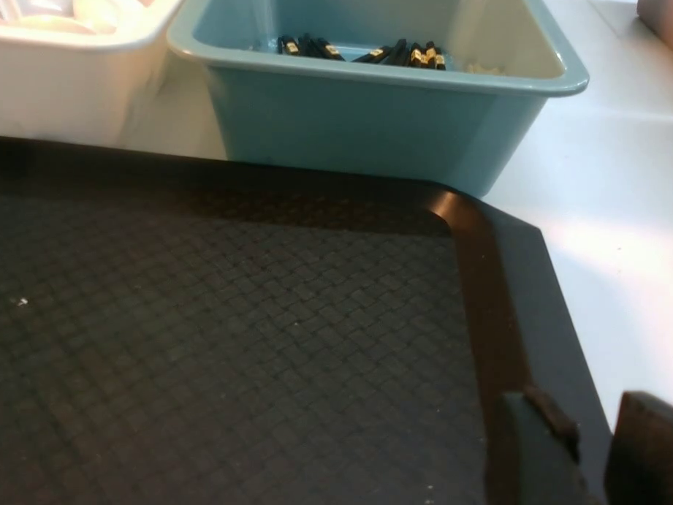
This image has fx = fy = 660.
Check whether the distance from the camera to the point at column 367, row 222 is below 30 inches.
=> yes
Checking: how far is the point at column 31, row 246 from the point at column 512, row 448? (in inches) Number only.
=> 12.3
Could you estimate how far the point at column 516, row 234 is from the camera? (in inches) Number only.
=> 14.1
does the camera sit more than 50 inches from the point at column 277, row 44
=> no
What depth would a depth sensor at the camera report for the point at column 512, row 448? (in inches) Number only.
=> 3.7
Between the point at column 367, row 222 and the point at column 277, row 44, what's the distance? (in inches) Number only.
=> 11.4
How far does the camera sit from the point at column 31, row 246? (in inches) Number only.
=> 13.6
